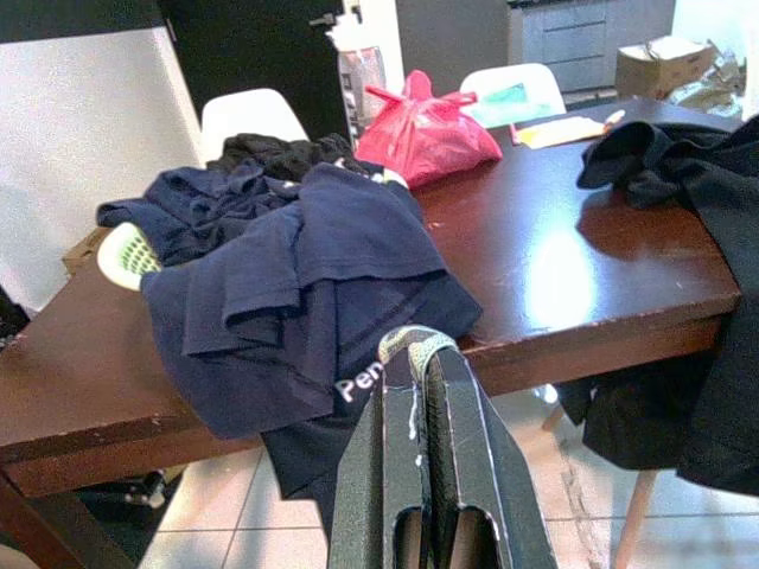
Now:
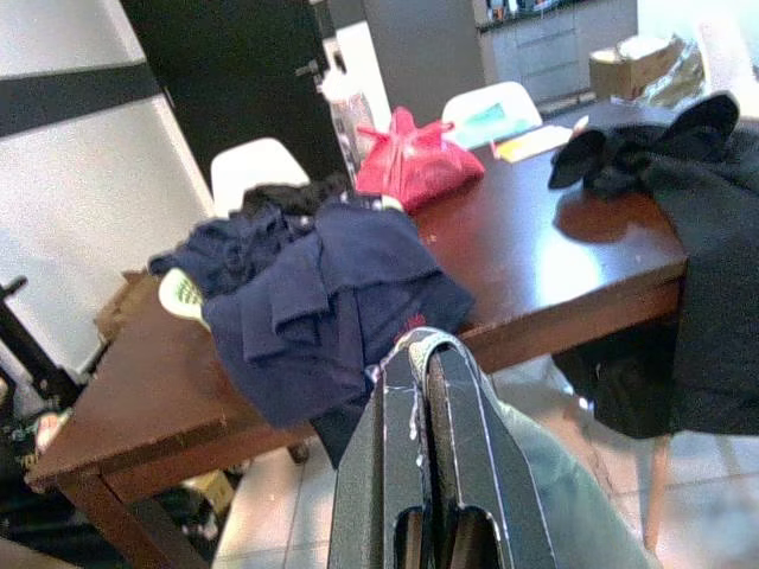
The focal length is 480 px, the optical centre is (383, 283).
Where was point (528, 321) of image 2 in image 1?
[540, 344]
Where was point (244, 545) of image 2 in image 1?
[190, 520]
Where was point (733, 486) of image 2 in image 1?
[711, 525]
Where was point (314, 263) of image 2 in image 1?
[288, 243]
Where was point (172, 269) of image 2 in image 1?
[123, 223]
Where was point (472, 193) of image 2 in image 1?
[486, 179]
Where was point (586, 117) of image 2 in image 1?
[621, 112]
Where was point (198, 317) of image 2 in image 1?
[137, 289]
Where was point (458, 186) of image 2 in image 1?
[471, 169]
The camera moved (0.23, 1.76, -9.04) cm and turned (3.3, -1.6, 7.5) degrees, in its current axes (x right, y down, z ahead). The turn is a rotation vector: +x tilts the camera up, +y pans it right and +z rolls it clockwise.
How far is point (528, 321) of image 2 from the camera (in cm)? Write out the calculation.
Same point in image 1: (540, 344)
Lens distortion: small
With the camera's turn undone = (540, 344) rotated by (-3.3, 1.6, -7.5) degrees = (565, 351)
Disparity in x = 565 - 528 = 37 px
Pixels from centre = 565 - 383 = 182 px
Depth = (focal length · move right - pixels from centre · move ahead) / disparity = (480 · 0.23 - 182 · (-9.04)) / 37 = (110.4 - (-1645.28)) / 37 = 1755.68 / 37 = 47.5 cm
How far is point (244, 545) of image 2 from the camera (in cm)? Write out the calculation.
Same point in image 1: (190, 520)
Lens distortion: small
With the camera's turn undone = (190, 520) rotated by (-3.3, 1.6, -7.5) degrees = (234, 576)
Disparity in y = 576 - 545 = 31 px
Pixels from centre = 576 - 283 = 293 px
Depth = (focal length · move down - pixels from centre · move ahead) / disparity = (480 · 1.76 - 293 · (-9.04)) / 31 = (844.8 - (-2648.72)) / 31 = 3493.52 / 31 = 112.7 cm
